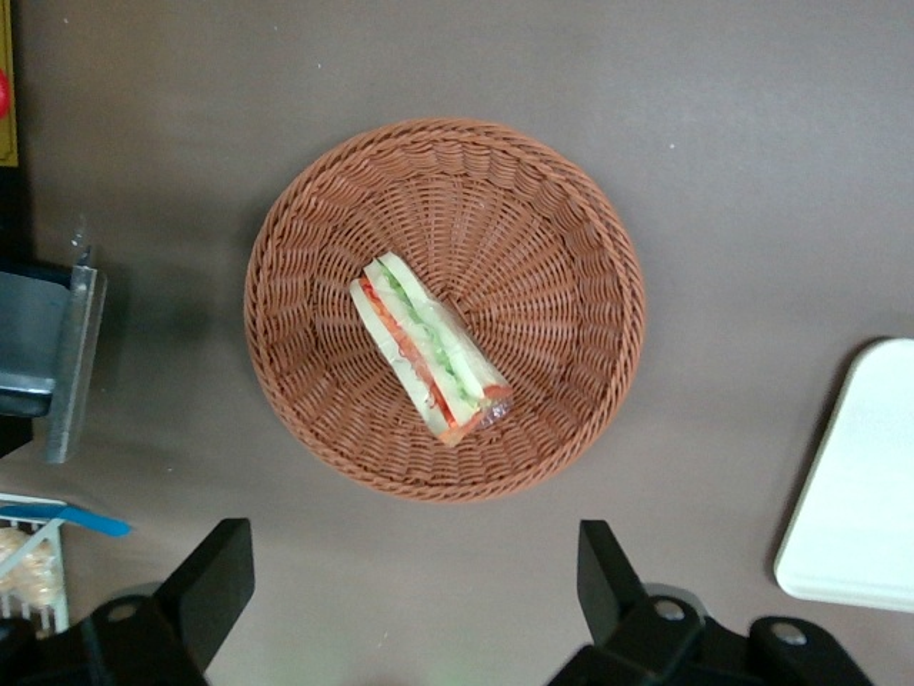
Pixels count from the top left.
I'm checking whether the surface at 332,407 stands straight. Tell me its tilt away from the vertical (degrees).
34
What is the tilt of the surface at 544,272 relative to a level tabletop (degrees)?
5
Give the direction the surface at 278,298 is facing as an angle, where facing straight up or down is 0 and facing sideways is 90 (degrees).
62
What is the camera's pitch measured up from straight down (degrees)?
19
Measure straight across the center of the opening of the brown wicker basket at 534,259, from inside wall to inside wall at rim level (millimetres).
273
